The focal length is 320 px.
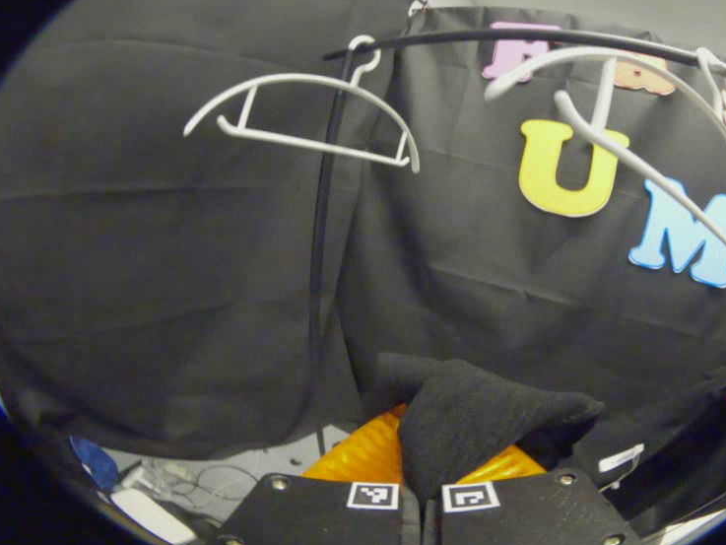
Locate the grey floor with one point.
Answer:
(237,466)

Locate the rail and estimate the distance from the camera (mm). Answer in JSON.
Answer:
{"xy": [536, 34], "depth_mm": 196}

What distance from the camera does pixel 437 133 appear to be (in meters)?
0.950

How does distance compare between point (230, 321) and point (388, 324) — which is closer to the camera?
point (230, 321)

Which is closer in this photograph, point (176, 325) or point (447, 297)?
point (176, 325)

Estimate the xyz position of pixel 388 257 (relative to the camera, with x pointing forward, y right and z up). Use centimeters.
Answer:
(106.2, 8.6, 5.6)

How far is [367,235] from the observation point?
1.086 m

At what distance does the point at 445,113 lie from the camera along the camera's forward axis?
3.156 ft

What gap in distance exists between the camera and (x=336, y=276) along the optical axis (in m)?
1.151

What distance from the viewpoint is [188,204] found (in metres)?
0.684

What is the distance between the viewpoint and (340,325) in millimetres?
1205

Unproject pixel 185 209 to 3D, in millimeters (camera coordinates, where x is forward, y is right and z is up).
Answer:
(682, -451, 162)

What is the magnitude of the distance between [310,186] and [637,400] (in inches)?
49.01

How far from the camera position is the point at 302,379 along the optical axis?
1135 mm

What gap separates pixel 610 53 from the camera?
94 millimetres

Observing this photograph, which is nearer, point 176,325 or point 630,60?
point 630,60

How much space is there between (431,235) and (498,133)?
1.423 ft

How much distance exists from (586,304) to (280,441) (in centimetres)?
125.6

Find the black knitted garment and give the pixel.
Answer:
(480, 415)

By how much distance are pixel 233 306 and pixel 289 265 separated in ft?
0.755
